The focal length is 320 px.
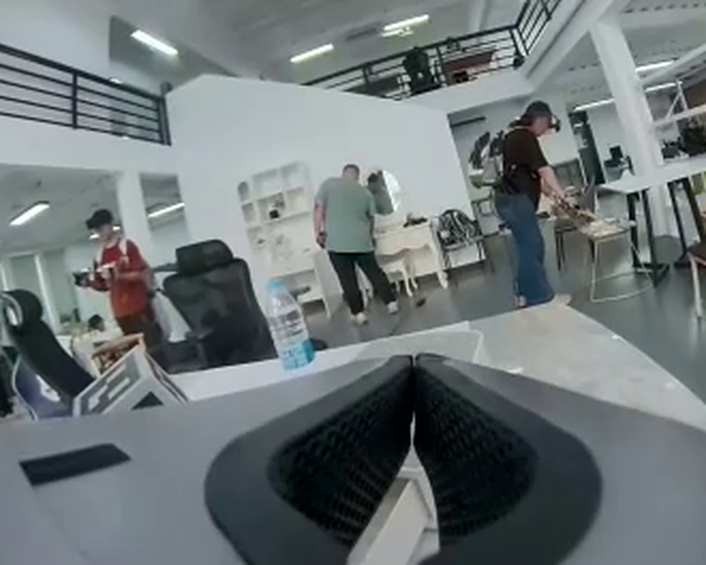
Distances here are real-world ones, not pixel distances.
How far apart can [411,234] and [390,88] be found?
3.01 meters

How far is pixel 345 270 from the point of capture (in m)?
3.36

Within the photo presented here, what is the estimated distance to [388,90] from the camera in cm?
484.3

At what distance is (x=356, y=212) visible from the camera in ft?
10.38

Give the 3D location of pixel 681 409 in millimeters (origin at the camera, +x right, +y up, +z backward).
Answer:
(370, -185, -271)

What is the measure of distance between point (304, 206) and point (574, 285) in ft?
10.14

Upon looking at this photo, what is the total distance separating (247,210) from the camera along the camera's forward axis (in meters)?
4.18

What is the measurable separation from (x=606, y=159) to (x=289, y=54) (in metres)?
8.04

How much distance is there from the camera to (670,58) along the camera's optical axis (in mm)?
2969

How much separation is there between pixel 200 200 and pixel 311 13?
486.7 centimetres

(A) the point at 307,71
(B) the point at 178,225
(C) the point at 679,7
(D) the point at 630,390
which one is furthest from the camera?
(A) the point at 307,71

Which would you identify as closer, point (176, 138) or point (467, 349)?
point (467, 349)

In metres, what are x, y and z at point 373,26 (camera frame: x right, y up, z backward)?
(0.252, 6.004, -6.121)

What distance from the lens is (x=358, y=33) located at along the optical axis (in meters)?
6.28

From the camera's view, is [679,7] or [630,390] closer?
[630,390]

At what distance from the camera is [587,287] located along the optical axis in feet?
7.27

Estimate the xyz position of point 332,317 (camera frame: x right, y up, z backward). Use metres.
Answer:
(-0.228, -0.396, -3.754)

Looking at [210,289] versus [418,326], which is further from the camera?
[418,326]

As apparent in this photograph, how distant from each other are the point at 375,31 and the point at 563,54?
521.2 cm

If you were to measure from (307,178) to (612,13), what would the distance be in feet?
12.98

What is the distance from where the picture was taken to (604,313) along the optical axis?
70.25 inches

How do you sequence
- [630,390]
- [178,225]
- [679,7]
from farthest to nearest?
1. [178,225]
2. [679,7]
3. [630,390]

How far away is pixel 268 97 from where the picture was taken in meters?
3.72
